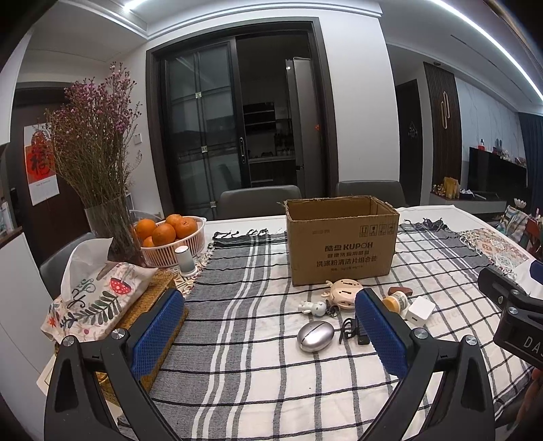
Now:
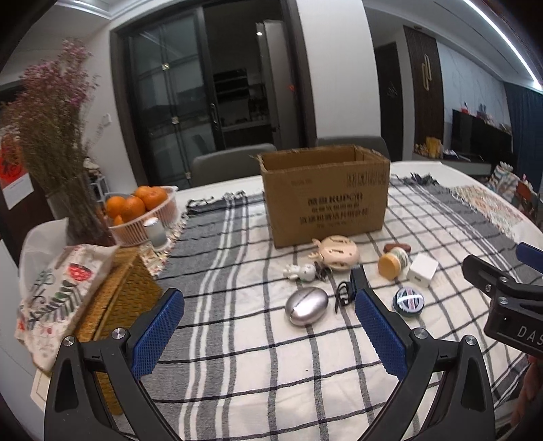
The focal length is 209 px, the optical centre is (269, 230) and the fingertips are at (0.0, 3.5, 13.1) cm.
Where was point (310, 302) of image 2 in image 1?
[319, 333]
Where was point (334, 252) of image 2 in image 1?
[343, 293]
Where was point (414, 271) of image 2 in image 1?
[412, 312]
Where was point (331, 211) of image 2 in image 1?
[344, 257]
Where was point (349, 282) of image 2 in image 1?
[353, 318]
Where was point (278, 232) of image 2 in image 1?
[296, 272]
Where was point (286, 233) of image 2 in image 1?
[304, 274]
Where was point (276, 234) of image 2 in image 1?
[295, 274]
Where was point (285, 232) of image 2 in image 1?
[303, 273]
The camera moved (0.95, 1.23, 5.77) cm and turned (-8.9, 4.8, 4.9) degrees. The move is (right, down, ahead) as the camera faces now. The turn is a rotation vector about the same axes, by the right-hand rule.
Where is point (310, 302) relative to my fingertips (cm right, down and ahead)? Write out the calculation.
Match in image 1: (319, 333)
Lens distortion: too large to triangulate
Depth by eye ~ 25.3 cm
Right of the camera ~ 5.3 cm
Down from the camera ~ 9.2 cm
Offset = (right, down, depth) - fingertips = (5.3, 9.2, 25.3) - (0.0, 3.5, 13.1) = (5.3, 5.7, 12.2) cm
Between the fingers? no
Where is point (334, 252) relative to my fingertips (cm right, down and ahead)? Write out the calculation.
Match in image 1: (343, 293)
Lens distortion: small
Without the rotation = (343, 293) rotated by (8.9, -4.8, -4.9) degrees = (325, 252)
Shift in x = 325 - 334 = -9 px, too small to triangulate
Depth by eye ~ 31.6 cm
Right of the camera ~ 10.2 cm
Down from the camera ~ 3.4 cm
Offset = (right, down, depth) - fingertips = (10.2, 3.4, 31.6) - (0.0, 3.5, 13.1) = (10.2, -0.1, 18.5) cm
Between the fingers? no
